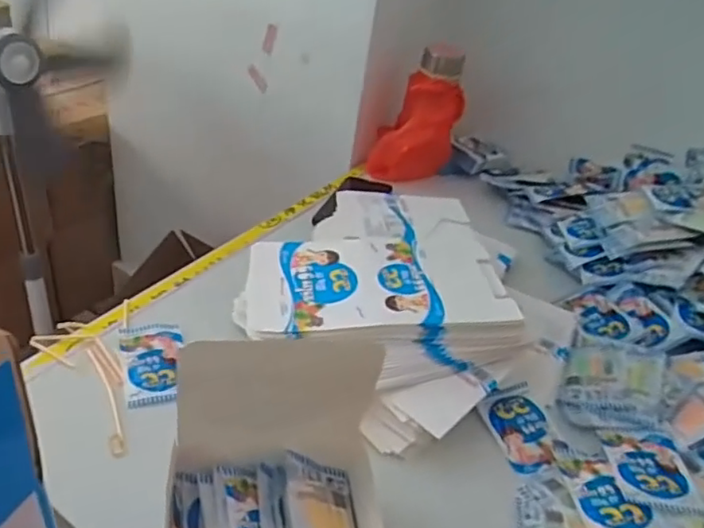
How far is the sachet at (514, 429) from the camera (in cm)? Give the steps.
Edge pixels: (497, 389), (545, 470)
True size ≈ 9.0 cm
Size in pixels = √((545 − 497)² + (470 − 389)²) = 94 px
Focal length ≈ 620 px
Depth = focal length × true size / size in pixels = 620 × 9.0 / 94 = 59.4 cm
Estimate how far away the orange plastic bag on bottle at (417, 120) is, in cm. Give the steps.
Edge pixels: (449, 80), (394, 182)
True size ≈ 18.5 cm
Size in pixels = √((449 − 394)² + (182 − 80)²) = 116 px
Depth = focal length × true size / size in pixels = 620 × 18.5 / 116 = 98.9 cm
